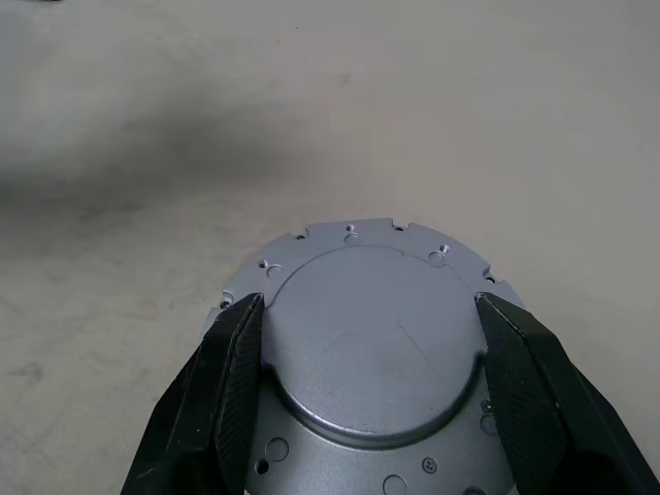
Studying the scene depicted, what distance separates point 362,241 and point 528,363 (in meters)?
0.06

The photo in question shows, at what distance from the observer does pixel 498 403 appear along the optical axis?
0.09 m

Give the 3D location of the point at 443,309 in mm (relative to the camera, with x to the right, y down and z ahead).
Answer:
(30, 16, 101)

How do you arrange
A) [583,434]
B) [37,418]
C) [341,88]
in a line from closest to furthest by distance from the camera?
1. [583,434]
2. [37,418]
3. [341,88]

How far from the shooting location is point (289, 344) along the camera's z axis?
0.314ft

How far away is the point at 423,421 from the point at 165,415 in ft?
0.17

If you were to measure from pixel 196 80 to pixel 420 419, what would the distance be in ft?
0.72

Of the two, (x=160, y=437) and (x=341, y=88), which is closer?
(x=160, y=437)

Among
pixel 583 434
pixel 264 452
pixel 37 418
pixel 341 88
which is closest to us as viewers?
pixel 583 434

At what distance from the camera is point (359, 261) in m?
0.11

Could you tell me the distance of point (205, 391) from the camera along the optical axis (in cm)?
6.8

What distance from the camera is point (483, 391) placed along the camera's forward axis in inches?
3.57

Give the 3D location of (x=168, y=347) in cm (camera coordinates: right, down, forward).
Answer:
(-5.1, 3.3, 13.4)

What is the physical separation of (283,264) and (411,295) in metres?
0.04

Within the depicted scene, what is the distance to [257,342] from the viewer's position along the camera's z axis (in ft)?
0.31

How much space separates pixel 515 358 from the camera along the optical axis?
7.9cm

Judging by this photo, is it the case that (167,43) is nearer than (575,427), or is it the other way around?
(575,427)

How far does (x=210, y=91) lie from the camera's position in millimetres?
228

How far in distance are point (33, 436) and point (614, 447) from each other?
0.463 ft

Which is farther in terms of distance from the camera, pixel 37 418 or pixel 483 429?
pixel 37 418

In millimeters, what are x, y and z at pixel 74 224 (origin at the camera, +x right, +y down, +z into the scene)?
(-104, -9, 168)

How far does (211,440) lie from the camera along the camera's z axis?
0.06m

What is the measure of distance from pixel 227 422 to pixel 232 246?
98 millimetres
